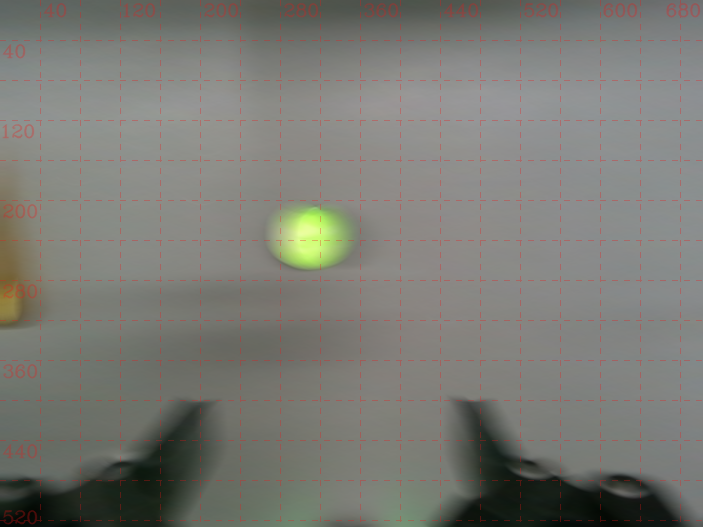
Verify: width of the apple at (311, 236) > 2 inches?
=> yes
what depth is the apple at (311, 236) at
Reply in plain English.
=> 19.5 inches from the camera.
